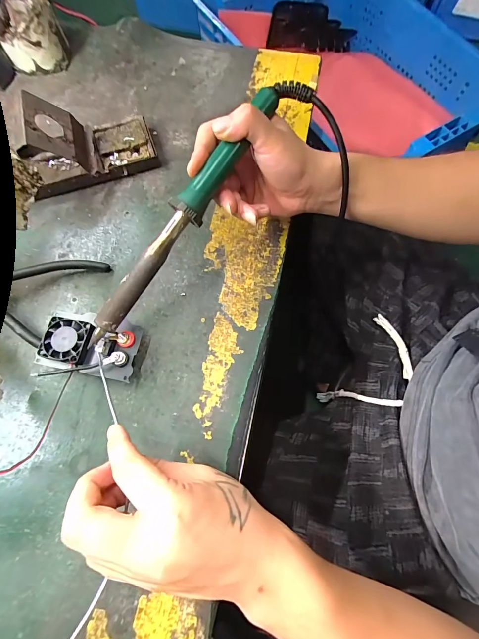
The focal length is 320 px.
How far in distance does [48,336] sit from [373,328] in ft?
1.340

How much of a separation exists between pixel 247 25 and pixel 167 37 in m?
0.438

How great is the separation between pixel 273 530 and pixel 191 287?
0.232 m

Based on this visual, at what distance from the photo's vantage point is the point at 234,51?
462mm

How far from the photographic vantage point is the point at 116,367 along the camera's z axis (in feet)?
0.981

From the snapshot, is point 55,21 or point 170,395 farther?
point 55,21

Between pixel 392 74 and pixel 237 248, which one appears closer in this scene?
pixel 237 248

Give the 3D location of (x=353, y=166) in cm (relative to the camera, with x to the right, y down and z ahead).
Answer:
(10.7, -14.5, 30.4)

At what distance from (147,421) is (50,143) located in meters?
0.299

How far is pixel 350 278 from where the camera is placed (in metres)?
0.539

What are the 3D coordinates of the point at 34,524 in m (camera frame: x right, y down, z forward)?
(-0.175, 0.175, 0.275)

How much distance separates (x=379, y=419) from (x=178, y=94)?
0.501m

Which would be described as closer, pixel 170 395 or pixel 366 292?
pixel 170 395

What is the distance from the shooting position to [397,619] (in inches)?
8.53

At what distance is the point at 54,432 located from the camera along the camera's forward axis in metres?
0.299

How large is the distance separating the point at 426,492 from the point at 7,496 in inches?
16.46

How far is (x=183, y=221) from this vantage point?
0.899 ft

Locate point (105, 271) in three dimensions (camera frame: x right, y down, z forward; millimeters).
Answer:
(-146, -53, 350)

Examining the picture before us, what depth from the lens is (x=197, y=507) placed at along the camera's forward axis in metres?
0.190

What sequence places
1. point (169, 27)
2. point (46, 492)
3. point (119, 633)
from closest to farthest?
1. point (119, 633)
2. point (46, 492)
3. point (169, 27)

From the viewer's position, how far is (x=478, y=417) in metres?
0.310

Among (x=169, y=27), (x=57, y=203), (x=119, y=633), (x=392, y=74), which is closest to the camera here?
(x=119, y=633)

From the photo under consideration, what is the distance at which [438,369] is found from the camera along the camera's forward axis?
372 mm
